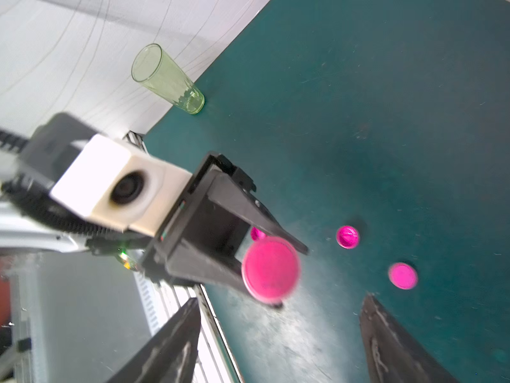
**Give me the depth of the lid.**
11.7 centimeters

**My fingers vs the lid: how far apart, left to right?**
0.4 centimeters to the left

